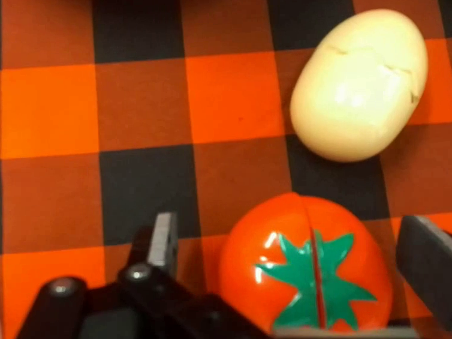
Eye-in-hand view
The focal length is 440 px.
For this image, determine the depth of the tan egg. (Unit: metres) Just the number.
0.15
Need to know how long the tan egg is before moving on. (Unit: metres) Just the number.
0.06
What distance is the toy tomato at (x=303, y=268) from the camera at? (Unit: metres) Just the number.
0.14
